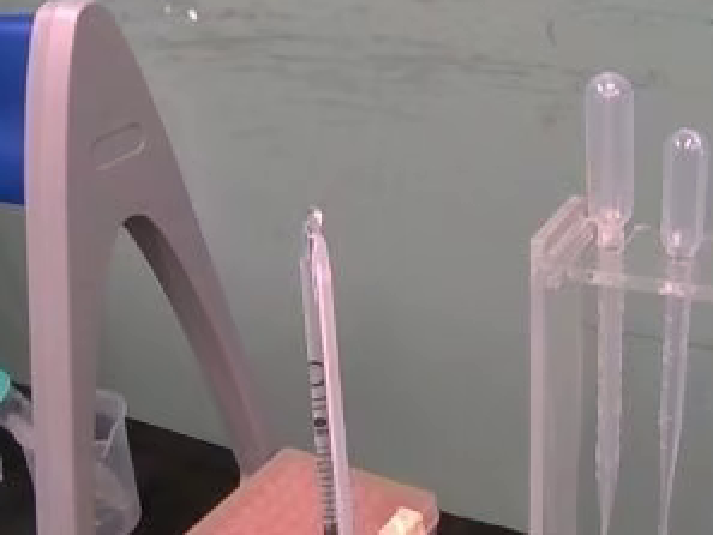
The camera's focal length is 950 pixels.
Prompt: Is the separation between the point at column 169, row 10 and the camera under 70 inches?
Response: Yes.

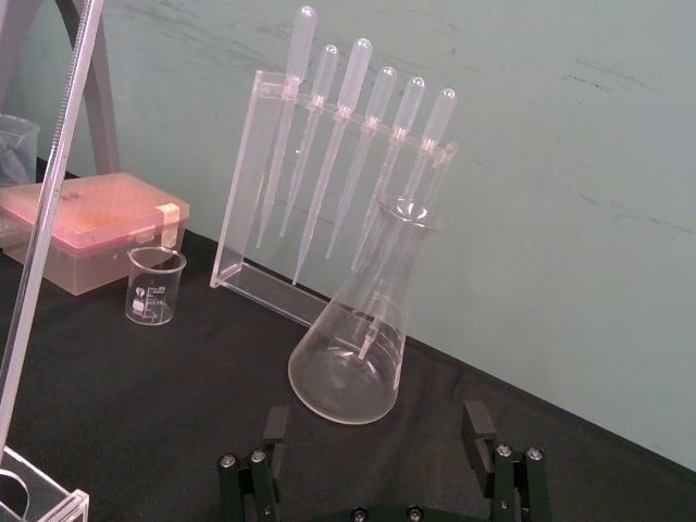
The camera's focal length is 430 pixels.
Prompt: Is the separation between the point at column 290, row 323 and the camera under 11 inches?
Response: No.

